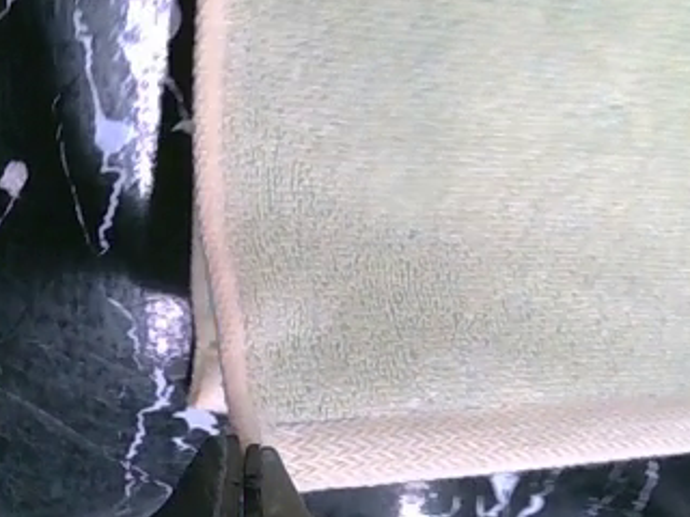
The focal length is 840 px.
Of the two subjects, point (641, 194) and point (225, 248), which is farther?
point (641, 194)

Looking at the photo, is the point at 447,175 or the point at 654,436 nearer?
the point at 447,175

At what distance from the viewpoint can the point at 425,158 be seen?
185 millimetres

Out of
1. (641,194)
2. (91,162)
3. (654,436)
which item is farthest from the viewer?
(654,436)

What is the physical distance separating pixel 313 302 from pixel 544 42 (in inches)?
2.85

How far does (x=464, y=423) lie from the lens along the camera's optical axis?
20.9 cm

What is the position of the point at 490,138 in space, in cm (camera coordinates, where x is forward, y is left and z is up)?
(18.9, -3.1, 2.5)

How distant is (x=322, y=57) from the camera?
17.0cm

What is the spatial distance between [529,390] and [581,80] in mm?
75

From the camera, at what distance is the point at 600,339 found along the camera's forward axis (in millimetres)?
218

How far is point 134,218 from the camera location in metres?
0.17

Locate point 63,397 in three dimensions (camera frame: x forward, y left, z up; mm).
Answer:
(181, 63, -31)

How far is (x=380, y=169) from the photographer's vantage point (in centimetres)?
18.2

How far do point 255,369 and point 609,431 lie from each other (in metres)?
0.10

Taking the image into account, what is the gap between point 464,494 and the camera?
24.0 cm

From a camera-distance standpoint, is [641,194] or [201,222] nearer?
[201,222]

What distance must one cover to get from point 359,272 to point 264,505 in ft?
0.29

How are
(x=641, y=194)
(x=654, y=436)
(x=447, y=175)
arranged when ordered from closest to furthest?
(x=447, y=175) → (x=641, y=194) → (x=654, y=436)

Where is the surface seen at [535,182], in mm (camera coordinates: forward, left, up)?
(196, -42, 17)

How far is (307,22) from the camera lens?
0.547 feet

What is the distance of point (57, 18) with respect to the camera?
0.15 metres

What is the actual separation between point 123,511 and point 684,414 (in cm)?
15.4

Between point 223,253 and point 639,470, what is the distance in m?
0.16
